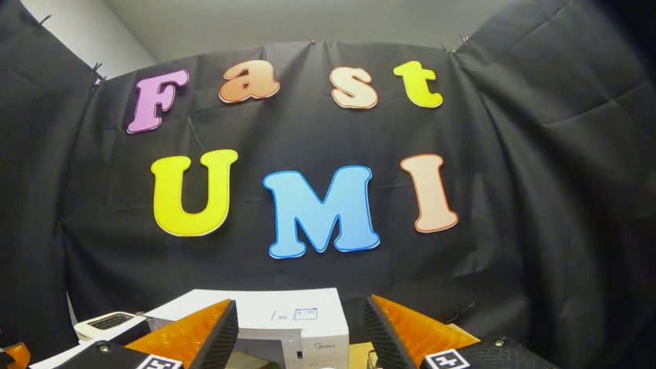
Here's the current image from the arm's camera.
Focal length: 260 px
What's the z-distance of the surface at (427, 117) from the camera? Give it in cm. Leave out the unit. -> 91.2
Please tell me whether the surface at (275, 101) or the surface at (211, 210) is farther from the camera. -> surface at (275, 101)
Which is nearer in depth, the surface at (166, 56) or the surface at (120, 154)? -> surface at (120, 154)
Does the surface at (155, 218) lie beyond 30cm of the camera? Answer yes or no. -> Yes.
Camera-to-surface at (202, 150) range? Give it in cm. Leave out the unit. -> 77.8
